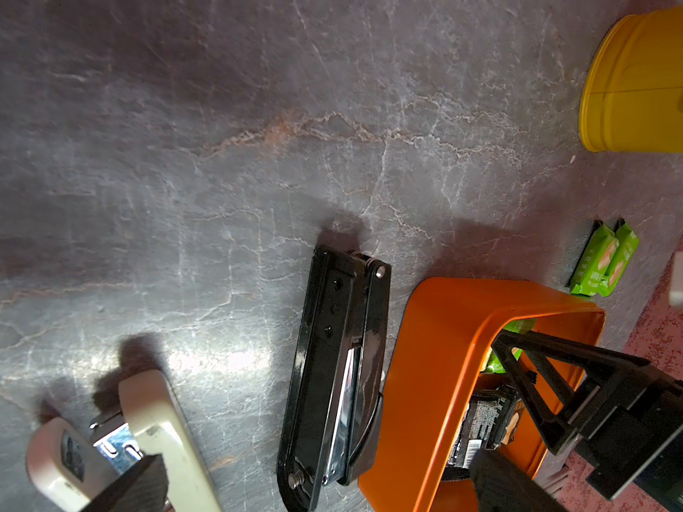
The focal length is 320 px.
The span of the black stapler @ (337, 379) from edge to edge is 5.7 cm.
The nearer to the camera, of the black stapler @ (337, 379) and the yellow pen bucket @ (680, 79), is the black stapler.
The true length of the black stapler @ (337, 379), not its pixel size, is 13.7 cm.
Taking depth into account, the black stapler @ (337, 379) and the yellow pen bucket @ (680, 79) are 28.0 cm apart.
